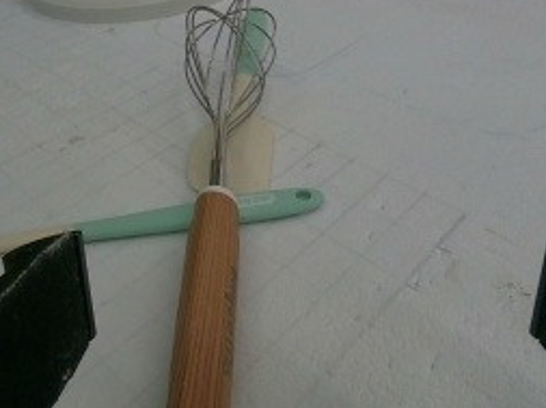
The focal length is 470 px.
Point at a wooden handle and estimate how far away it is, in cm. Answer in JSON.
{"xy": [201, 352], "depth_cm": 13.3}
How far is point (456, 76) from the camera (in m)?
0.275
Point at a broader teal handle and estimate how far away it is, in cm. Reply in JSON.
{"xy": [275, 204], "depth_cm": 19.6}
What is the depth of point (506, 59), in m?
0.287
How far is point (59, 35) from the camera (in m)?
0.350
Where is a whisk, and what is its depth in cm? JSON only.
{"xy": [231, 50], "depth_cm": 31.1}
